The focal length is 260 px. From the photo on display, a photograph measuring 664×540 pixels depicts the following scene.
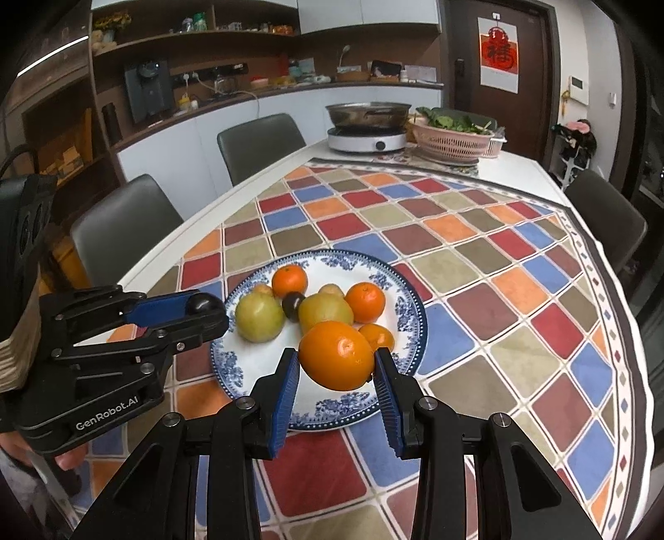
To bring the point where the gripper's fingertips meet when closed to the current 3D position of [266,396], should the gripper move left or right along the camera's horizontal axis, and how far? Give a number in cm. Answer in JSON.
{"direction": "left", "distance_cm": 2.5}

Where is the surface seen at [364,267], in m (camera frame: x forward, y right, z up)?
(0.299, 0.034, 0.022)

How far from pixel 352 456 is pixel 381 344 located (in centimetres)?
9.6

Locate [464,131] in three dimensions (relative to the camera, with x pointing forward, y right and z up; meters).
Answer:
(0.557, 0.361, 0.433)

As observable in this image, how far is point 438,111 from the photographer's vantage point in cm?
97.5

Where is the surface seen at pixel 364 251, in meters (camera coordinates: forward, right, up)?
(0.337, 0.038, 0.046)

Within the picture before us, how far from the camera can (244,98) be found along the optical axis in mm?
990

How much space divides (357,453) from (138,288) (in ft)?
1.32

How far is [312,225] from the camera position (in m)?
0.40

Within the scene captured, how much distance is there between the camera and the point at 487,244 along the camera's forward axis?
13.03 inches

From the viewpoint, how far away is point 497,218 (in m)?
0.38

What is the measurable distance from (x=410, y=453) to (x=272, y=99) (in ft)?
5.27

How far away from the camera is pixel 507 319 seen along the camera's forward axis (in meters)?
0.24

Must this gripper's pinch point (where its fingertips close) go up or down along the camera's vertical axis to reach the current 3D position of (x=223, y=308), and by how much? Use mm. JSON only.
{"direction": "up", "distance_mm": 22}

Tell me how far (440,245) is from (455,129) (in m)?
0.52

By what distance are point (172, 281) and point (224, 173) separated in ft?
3.13

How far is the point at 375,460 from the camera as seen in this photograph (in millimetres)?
159

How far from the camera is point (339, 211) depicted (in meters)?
0.42

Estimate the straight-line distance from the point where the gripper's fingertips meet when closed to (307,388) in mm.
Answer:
95

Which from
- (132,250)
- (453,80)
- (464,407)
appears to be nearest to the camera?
(464,407)

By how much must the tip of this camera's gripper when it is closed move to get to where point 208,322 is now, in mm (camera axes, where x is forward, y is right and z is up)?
(8, -76, 15)

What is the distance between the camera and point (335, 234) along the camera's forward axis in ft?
1.23

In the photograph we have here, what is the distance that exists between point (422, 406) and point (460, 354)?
171 mm

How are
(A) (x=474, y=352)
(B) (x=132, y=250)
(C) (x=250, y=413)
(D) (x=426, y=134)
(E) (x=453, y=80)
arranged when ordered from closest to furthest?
(C) (x=250, y=413) < (A) (x=474, y=352) < (D) (x=426, y=134) < (B) (x=132, y=250) < (E) (x=453, y=80)

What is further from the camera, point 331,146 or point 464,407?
point 331,146

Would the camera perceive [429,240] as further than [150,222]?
No

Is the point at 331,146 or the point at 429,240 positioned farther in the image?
the point at 331,146
